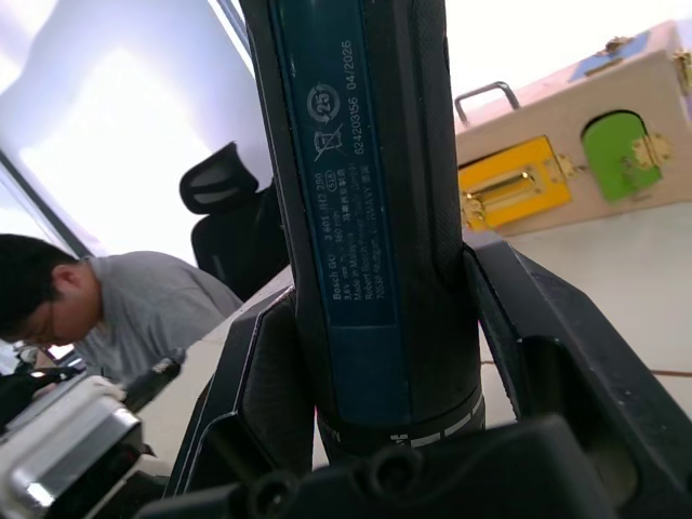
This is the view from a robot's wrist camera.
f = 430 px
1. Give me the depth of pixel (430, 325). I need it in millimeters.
74
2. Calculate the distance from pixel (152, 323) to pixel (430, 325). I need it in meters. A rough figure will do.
0.94
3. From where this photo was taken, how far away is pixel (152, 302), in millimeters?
901
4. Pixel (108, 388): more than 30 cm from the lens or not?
nope
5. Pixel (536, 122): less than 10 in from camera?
nope
